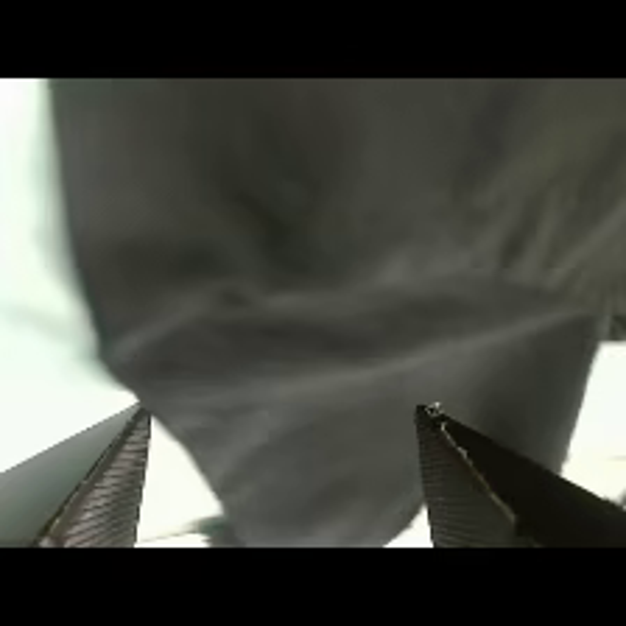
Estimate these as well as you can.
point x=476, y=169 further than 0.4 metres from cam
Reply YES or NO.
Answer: NO.
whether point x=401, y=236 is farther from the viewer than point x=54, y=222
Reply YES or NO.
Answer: YES.
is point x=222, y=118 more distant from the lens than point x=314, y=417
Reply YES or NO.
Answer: NO.
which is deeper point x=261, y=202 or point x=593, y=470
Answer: Point x=593, y=470.
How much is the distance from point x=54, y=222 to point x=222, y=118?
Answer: ~0.042 metres.
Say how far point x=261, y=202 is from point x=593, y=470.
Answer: ~0.407 metres.
